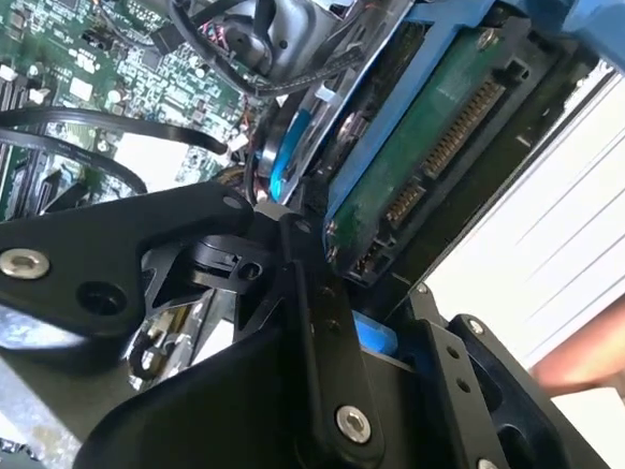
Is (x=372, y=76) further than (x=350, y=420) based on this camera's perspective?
Yes

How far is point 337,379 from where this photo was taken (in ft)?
0.23

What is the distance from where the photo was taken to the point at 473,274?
0.40 meters

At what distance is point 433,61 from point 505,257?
320 millimetres

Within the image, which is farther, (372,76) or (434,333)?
(372,76)

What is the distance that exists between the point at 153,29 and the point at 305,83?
160mm

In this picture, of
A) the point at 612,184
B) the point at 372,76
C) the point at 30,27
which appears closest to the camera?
the point at 372,76

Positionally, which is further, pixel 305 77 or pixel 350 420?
pixel 305 77

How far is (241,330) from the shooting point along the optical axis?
10.4cm

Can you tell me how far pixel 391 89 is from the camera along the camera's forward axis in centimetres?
13.9

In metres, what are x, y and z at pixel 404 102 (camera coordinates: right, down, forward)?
(0.026, -0.038, 0.121)

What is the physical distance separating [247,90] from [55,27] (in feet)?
0.65

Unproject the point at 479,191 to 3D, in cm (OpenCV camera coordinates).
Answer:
(3.8, -1.0, 9.6)

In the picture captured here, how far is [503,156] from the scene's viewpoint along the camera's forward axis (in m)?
0.09

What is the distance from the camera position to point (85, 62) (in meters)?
0.29

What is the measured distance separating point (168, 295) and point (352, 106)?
108 millimetres

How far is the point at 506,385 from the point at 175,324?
0.33 metres

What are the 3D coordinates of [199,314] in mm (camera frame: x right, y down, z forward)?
(-77, 55, 290)

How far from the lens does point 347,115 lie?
171 millimetres

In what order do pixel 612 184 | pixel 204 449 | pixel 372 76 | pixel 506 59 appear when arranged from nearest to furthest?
pixel 204 449 < pixel 506 59 < pixel 372 76 < pixel 612 184

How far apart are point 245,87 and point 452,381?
0.14m

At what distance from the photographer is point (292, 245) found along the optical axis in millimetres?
105

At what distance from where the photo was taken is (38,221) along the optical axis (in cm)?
7.3
